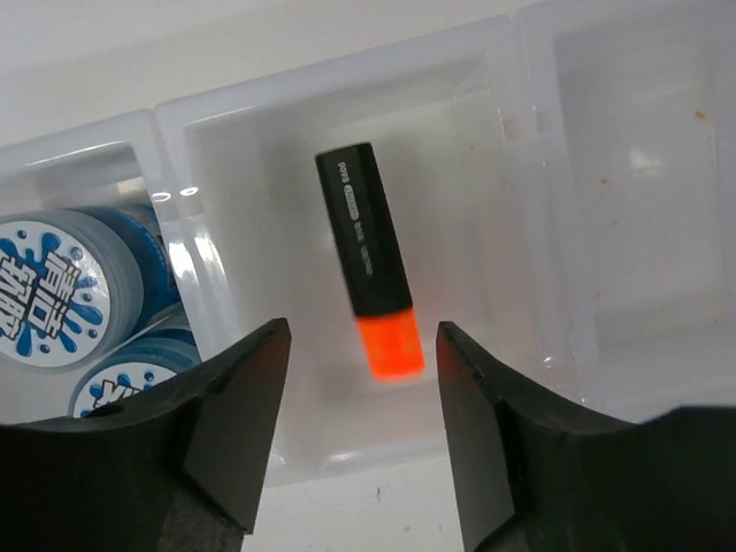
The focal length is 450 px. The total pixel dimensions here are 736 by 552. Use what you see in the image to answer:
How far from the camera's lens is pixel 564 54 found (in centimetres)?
21.1

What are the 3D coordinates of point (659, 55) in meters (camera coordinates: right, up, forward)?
(0.133, 0.102, 0.210)

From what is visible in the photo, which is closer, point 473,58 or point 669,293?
point 473,58

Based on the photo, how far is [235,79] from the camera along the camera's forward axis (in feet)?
0.723

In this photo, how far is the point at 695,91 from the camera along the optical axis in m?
0.213

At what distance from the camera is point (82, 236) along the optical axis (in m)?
0.167

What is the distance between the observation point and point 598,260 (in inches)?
9.06

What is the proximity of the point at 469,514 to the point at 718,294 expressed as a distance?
0.695 feet

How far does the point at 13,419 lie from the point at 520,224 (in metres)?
0.302

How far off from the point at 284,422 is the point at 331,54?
17.0 centimetres

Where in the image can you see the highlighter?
[366,259]

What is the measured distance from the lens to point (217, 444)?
88 mm

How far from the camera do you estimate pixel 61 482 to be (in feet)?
0.165

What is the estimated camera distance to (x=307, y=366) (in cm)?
24.9

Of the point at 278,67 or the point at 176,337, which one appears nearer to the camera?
the point at 176,337

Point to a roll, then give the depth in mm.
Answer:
(52,293), 170 mm

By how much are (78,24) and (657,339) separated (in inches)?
13.17

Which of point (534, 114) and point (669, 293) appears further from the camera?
point (669, 293)

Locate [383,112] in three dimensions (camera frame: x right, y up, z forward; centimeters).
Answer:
(0.3, 7.8, 21.9)
